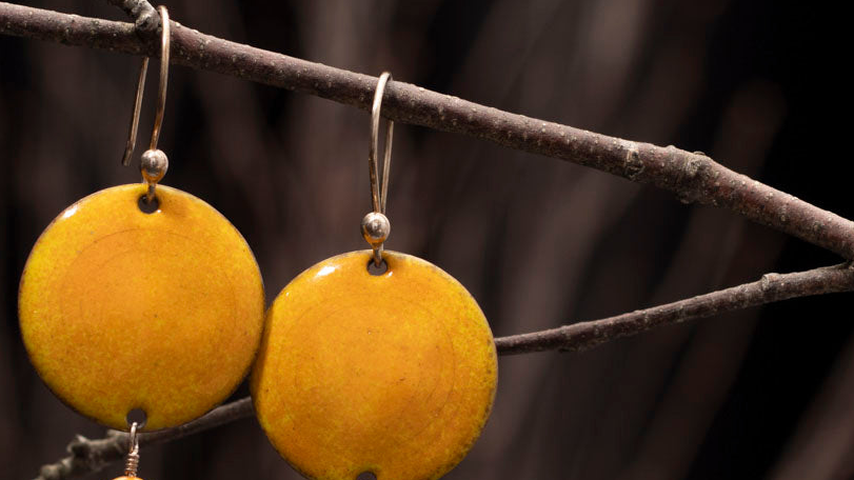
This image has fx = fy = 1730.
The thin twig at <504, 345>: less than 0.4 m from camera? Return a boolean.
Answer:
True
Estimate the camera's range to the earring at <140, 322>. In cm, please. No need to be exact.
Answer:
18 cm
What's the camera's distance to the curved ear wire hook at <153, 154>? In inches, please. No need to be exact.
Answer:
7 in
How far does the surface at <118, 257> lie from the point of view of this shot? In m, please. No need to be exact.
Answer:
0.18 m
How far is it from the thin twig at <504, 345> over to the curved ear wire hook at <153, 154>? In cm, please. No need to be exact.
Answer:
4 cm
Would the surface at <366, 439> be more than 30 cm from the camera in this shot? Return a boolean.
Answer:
False
